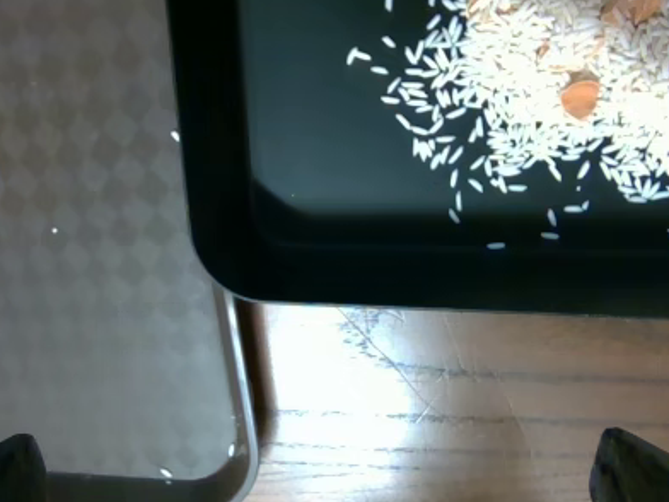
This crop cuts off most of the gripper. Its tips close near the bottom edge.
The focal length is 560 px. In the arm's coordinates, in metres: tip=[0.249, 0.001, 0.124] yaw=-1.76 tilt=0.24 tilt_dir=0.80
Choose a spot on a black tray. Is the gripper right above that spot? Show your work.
Black tray: pixel (321, 227)
Going straight down, the gripper lands at: (372, 280)
Offset right in the image ≈ -0.023 m
Offset up in the image ≈ 0.015 m
Image right, in the arm's axes = (cos(yaw), sin(yaw)) = (cos(-1.76), sin(-1.76)) = (-0.188, -0.982)
Image up, in the arm's axes = (-sin(yaw), cos(yaw)) = (0.982, -0.188)
Move = offset right × image right + offset up × image up = -0.023 × (-0.188, -0.982) + 0.015 × (0.982, -0.188) = (0.019, 0.020) m
Goal = tip + move = (0.249, 0.001) + (0.019, 0.020) = (0.268, 0.021) m
Distance to move = √(0.019² + 0.020²) = 0.028 m
Lined up (within 0.02 m)? 0.028 ≥ 0.02, so no
